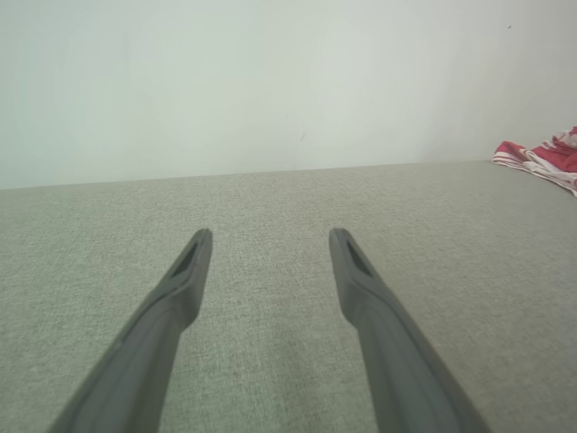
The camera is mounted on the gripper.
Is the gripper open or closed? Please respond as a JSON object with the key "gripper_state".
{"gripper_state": "open"}
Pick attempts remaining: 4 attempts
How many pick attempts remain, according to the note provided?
4 attempts
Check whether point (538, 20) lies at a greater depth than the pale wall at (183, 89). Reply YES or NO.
YES.
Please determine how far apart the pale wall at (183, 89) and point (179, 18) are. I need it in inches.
About 3.8 inches.
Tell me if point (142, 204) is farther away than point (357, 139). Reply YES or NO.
NO.
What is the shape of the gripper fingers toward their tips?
Tapered, with rounded tips
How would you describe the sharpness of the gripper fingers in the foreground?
Slightly blurred
